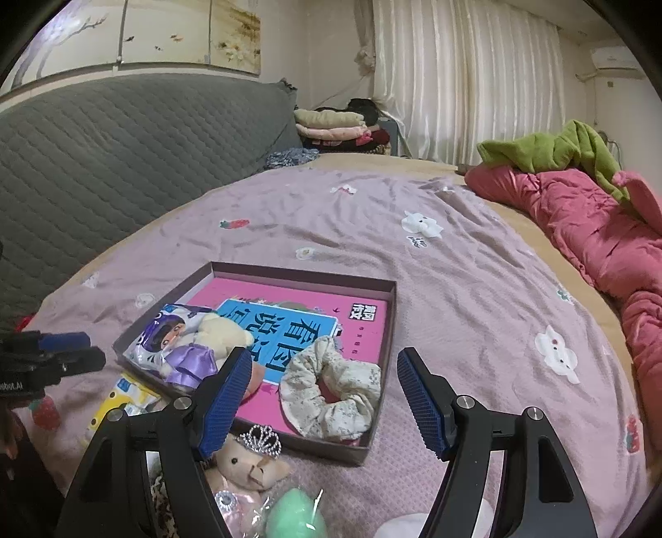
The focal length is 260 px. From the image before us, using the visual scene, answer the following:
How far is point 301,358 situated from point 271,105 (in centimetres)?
159.6

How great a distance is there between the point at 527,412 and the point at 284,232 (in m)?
0.49

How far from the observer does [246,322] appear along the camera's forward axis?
0.31m

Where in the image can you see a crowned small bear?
(248, 459)

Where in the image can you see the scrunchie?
(331, 385)

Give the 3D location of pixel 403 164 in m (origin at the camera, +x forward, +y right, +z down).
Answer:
(1.239, 0.414, -0.643)

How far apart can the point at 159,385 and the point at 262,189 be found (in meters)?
0.69

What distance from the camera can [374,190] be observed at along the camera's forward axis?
2.393ft

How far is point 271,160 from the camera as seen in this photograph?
1281mm

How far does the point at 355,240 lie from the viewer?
468 mm

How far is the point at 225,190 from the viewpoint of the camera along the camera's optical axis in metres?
0.76

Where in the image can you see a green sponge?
(294, 517)

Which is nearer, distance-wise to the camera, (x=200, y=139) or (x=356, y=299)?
(x=356, y=299)

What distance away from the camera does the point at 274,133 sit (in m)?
1.33

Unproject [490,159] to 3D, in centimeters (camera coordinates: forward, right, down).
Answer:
(70.5, 59.3, -45.0)

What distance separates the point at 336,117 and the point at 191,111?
1.13m

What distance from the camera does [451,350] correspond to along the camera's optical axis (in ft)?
0.82

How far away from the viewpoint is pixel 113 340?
0.27 metres

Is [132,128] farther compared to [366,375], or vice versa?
[132,128]

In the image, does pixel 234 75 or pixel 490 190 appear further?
pixel 234 75
